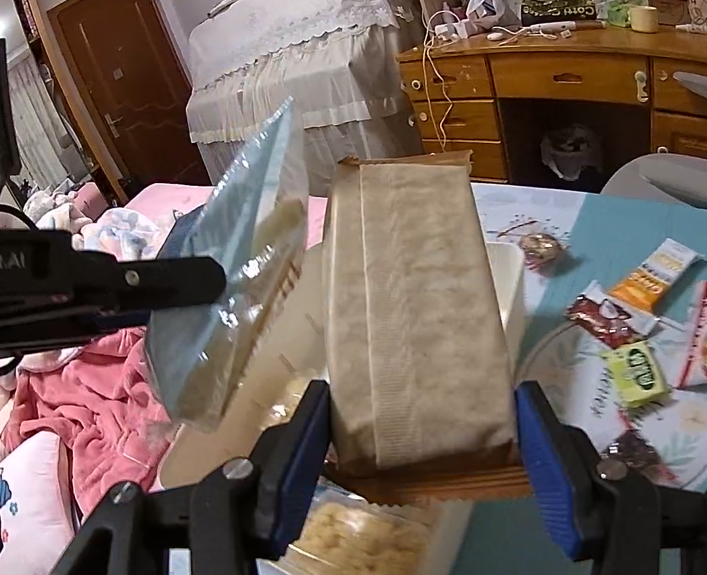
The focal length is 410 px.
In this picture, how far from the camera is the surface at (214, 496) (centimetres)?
approx. 7.3 centimetres
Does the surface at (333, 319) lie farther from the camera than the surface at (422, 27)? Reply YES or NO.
NO
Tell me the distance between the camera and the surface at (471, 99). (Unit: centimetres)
approx. 119.0 centimetres
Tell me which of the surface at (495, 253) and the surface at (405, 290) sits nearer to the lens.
the surface at (405, 290)
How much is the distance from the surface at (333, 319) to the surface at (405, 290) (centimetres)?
approx. 2.4 centimetres
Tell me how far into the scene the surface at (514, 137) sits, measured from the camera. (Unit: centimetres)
approx. 128.5 centimetres
